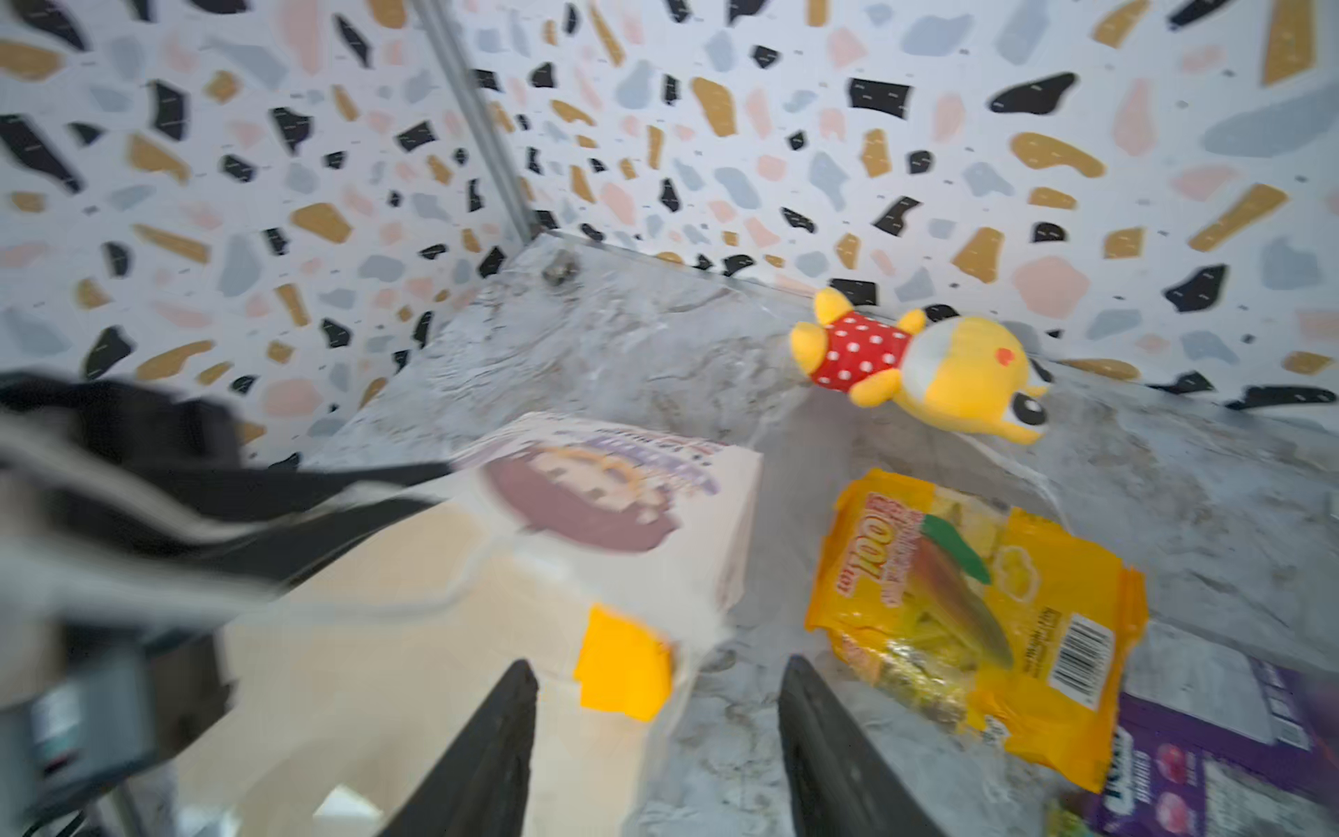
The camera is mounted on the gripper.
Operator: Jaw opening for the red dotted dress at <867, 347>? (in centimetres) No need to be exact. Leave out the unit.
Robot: 6
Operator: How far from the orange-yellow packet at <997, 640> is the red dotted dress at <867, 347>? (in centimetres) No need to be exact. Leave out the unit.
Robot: 23
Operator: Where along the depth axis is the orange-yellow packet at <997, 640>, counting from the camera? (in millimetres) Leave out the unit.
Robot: 295
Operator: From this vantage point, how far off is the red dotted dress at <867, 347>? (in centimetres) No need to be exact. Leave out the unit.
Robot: 42
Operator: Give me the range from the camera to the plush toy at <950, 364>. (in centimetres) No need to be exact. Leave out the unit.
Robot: 37
